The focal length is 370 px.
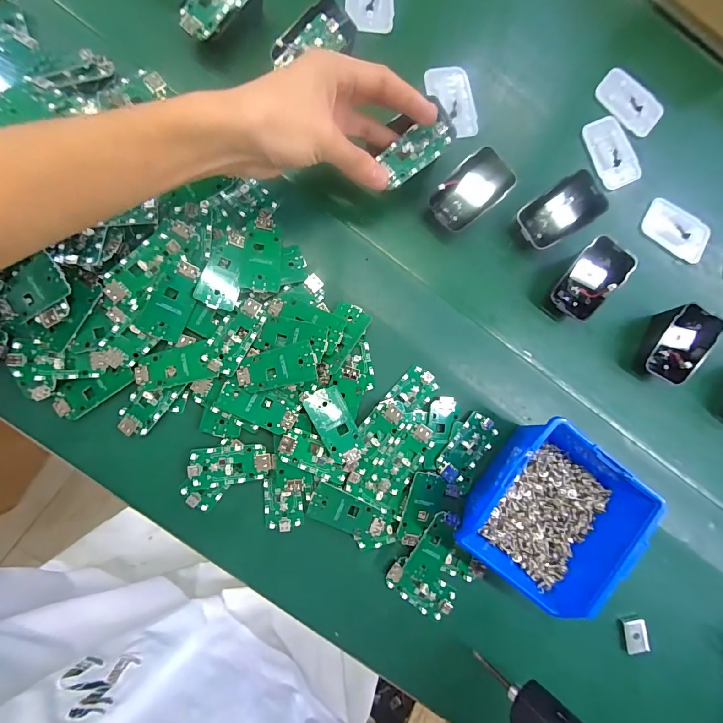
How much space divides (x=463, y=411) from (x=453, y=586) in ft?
0.497

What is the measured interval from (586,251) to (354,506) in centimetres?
30.2

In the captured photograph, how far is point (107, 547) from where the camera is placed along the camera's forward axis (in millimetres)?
384

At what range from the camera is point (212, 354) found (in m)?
0.292

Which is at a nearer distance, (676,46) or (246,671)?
(246,671)

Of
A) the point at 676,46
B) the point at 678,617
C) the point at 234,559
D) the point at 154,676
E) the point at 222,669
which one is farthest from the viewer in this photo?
the point at 676,46

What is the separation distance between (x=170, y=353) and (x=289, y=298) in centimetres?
10.6

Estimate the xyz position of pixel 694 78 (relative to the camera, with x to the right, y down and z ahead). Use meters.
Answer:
(0.371, -0.315, 0.413)

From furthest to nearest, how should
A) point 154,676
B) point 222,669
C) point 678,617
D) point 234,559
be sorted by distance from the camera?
point 678,617 → point 234,559 → point 222,669 → point 154,676

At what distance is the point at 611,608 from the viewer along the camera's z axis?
0.340 meters

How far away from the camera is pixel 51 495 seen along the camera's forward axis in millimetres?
951

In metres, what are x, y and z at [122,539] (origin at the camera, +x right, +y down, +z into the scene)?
(-0.260, 0.193, 0.393)

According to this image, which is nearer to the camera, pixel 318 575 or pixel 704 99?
pixel 318 575

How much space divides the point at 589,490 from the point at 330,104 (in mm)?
358

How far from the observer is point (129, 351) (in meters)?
0.288

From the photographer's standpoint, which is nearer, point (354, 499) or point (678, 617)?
point (354, 499)

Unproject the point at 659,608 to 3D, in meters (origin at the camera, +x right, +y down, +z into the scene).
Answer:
(0.276, 0.229, 0.344)

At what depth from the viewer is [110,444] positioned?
294mm

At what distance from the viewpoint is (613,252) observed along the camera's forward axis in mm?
323

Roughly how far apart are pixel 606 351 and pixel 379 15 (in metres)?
0.382

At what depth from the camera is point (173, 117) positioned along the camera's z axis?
0.207 metres

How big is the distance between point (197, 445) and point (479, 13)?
612 mm

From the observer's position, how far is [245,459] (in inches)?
11.79
